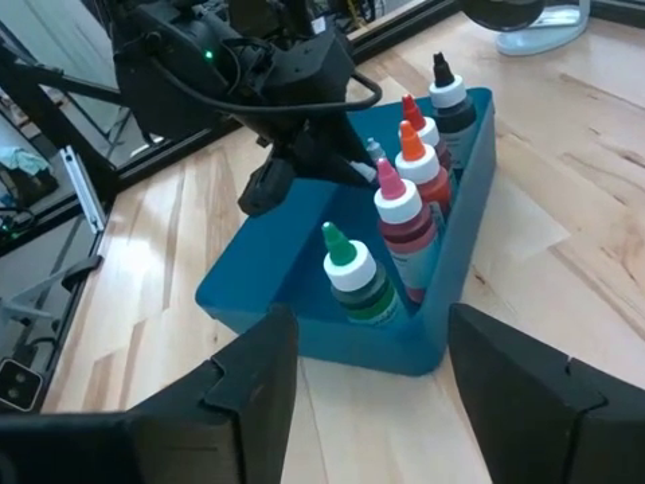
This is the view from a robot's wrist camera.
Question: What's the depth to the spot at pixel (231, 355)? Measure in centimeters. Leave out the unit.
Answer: 7.6

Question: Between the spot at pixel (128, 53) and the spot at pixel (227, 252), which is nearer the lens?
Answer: spot at pixel (128, 53)

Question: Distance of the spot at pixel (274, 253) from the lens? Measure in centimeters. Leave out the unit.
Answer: 40.8

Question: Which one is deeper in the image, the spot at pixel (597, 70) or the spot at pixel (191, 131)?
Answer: spot at pixel (597, 70)

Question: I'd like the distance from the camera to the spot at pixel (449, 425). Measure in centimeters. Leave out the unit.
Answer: 25.5

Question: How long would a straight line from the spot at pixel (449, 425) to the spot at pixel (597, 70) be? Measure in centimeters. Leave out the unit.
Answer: 39.9

